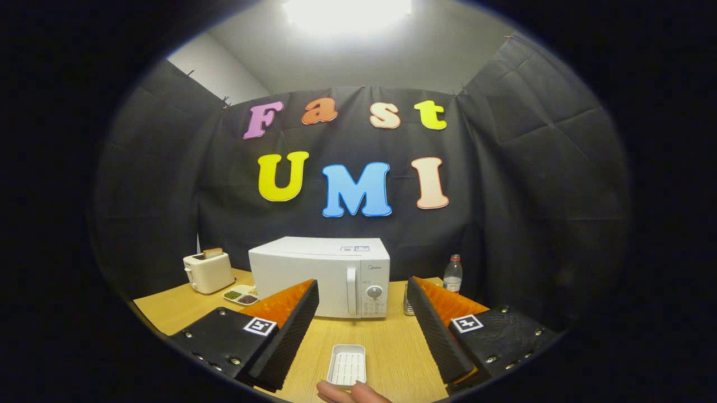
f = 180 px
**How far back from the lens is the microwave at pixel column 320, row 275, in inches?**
15.8 inches

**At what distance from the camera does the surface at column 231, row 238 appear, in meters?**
0.768 meters

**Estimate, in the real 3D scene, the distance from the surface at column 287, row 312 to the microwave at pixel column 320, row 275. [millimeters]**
339 millimeters

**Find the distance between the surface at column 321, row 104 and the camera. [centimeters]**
91.0 centimeters

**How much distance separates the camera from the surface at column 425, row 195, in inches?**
30.7 inches

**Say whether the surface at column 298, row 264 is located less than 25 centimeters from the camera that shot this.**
No

